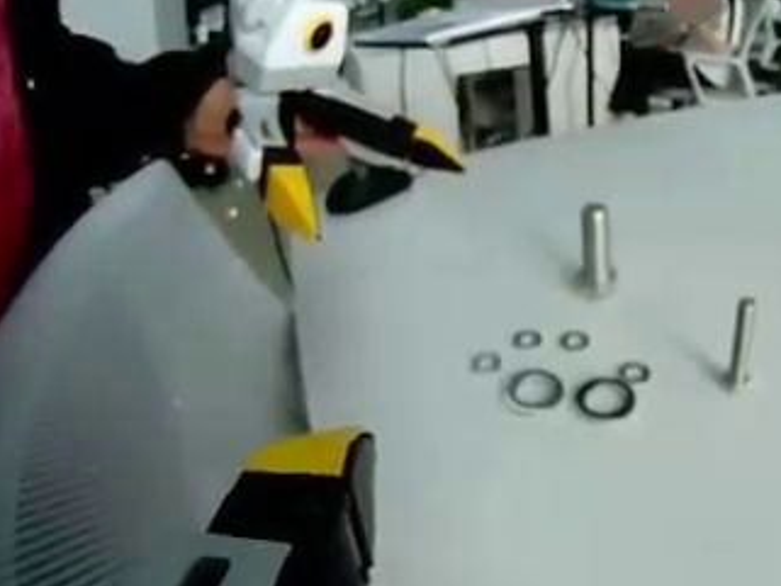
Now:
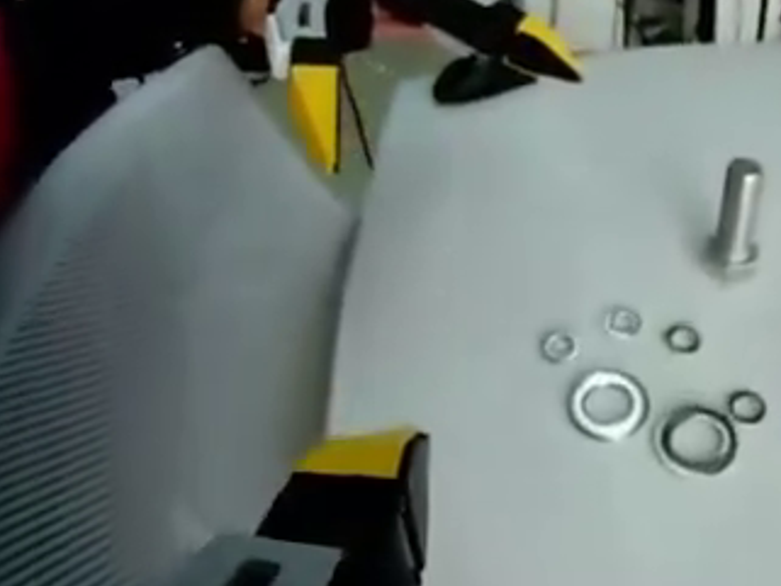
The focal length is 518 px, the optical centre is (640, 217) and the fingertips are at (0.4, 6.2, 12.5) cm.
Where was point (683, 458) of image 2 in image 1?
[596, 412]
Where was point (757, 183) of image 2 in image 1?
[605, 219]
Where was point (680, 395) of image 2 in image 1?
[583, 374]
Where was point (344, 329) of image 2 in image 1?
[308, 388]
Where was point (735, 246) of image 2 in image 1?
[599, 270]
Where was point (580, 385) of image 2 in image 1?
[508, 384]
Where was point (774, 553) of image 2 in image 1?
[682, 458]
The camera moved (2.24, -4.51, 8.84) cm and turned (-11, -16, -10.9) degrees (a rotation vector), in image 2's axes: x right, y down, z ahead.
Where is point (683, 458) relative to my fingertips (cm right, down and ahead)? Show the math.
Match in image 1: (596, 412)
Lens distortion: large, but it mostly cancels out here
Corrected for the turn = (596, 412) rotated by (11, 16, 10.9) degrees = (714, 308)
Shift in y = 308 - 458 = -150 px
Pixels from centre = 308 - 217 = 91 px
Depth = (focal length * move down - pixels from centre * move ahead) / shift = (518 * (-4.51) - 91 * 8.84) / (-150) = (-2336.18 - 804.44) / (-150) = -3140.62 / (-150) = 20.9 cm
Right of the camera: about 1.9 cm
Down from the camera: about 10.6 cm
Offset = (right, down, depth) - fingertips = (1.9, 10.6, 20.9) - (0.4, 6.2, 12.5) = (1.5, 4.4, 8.4) cm
Is that point where the fingertips would close? no
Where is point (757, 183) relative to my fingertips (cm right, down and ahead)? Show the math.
Match in image 1: (605, 219)
Lens distortion: small
Corrected for the turn = (605, 219) rotated by (11, 16, 10.9) degrees = (762, 125)
Shift in y = 125 - 183 = -58 px
Pixels from centre = 125 - 217 = -92 px
Depth = (focal length * move down - pixels from centre * move ahead) / shift = (518 * (-4.51) - (-92) * 8.84) / (-58) = (-2336.18 - (-813.28)) / (-58) = -1522.9 / (-58) = 26.3 cm
Right of the camera: about 6.1 cm
Down from the camera: about -1.8 cm
Offset = (right, down, depth) - fingertips = (6.1, -1.8, 26.3) - (0.4, 6.2, 12.5) = (5.7, -8.0, 13.8) cm
Is that point where the fingertips would close? no
